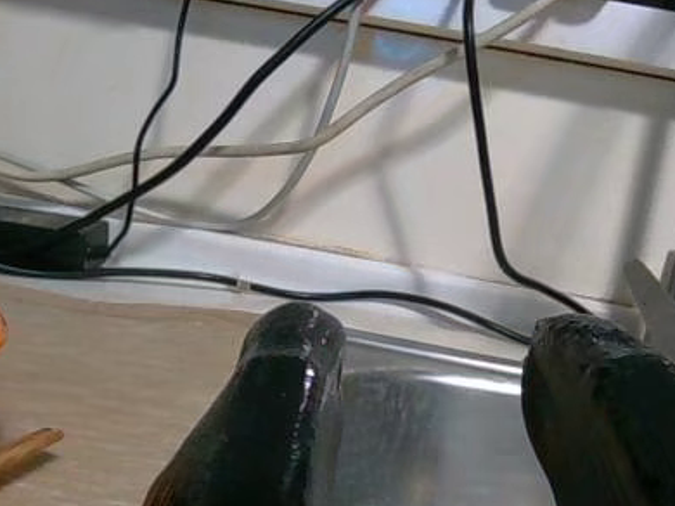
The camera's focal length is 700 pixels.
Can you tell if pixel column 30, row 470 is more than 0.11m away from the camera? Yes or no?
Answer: yes
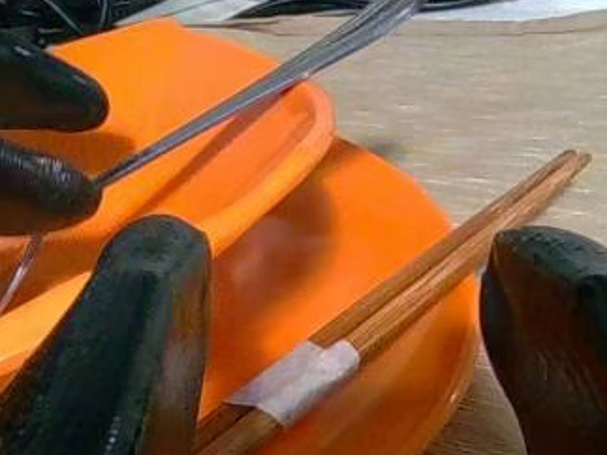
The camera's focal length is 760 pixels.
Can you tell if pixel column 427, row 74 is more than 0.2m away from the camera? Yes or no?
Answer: yes
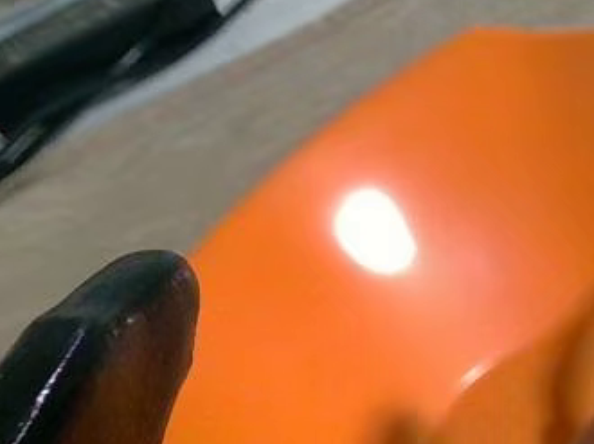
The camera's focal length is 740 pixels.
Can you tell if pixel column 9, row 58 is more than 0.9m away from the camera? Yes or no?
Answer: no
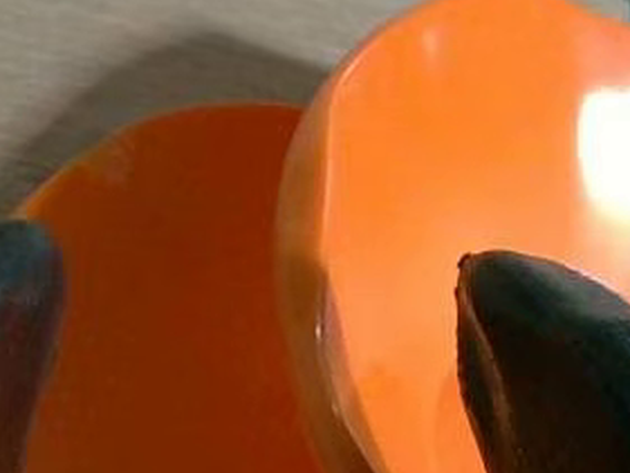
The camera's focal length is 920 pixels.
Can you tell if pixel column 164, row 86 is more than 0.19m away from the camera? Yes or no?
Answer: yes
